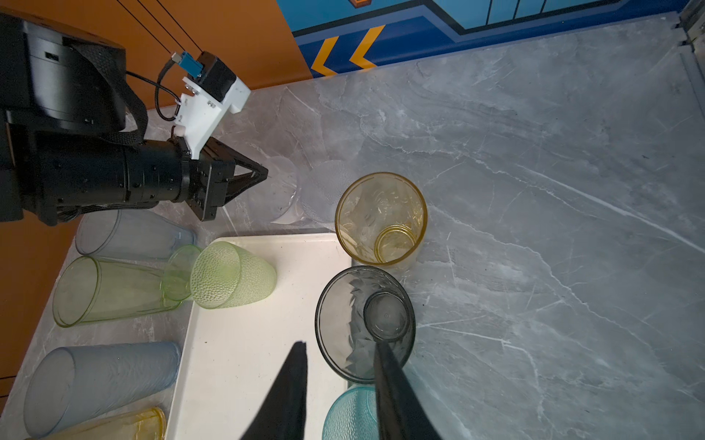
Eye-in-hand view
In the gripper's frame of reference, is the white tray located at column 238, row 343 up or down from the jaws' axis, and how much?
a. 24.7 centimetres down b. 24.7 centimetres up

a. 24.7 centimetres down

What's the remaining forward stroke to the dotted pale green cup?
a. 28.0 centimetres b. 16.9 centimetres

b. 16.9 centimetres

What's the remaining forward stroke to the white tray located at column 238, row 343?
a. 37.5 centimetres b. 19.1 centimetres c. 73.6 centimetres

b. 19.1 centimetres

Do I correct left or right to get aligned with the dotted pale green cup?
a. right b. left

b. left

